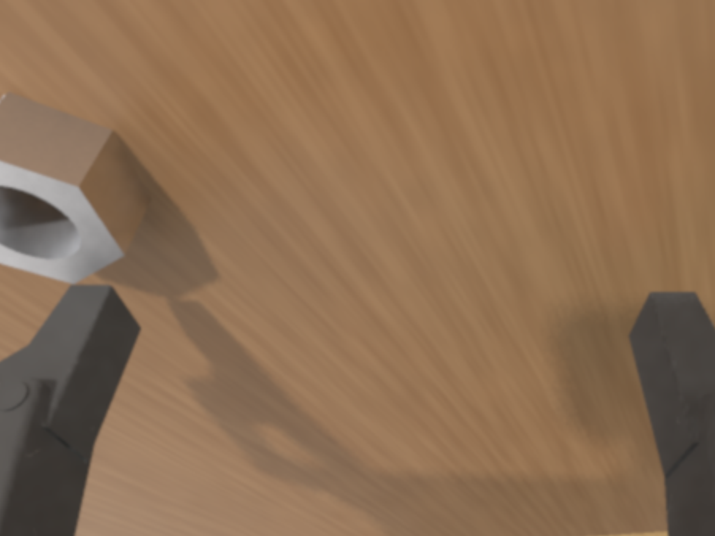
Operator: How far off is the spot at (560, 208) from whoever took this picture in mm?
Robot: 97mm
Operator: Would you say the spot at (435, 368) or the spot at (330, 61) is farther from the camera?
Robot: The spot at (435, 368)
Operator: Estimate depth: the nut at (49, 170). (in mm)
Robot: 86mm
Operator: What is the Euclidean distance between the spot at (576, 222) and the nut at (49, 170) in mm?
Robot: 84mm
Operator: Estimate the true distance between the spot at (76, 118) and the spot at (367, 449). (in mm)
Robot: 132mm
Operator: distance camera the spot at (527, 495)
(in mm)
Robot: 206mm
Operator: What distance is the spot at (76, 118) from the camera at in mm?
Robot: 93mm
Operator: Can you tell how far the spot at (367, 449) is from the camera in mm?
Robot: 185mm
